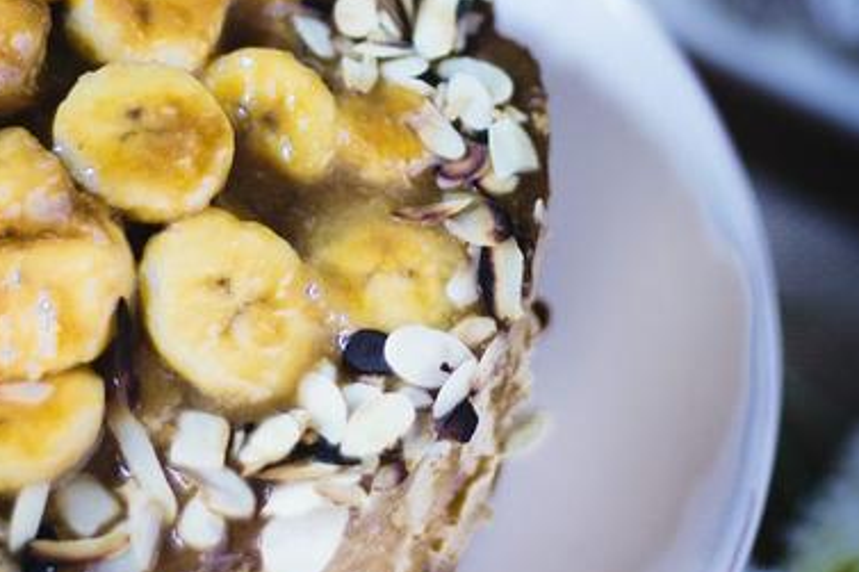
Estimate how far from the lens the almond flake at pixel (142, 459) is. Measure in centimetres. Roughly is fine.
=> 39 centimetres
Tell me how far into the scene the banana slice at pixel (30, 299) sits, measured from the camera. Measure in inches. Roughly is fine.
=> 15 inches
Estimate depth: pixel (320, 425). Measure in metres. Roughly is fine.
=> 0.40 metres
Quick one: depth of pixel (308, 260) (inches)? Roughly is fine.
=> 16 inches
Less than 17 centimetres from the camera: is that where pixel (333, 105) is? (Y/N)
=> N
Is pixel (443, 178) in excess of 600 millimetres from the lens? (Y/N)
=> N
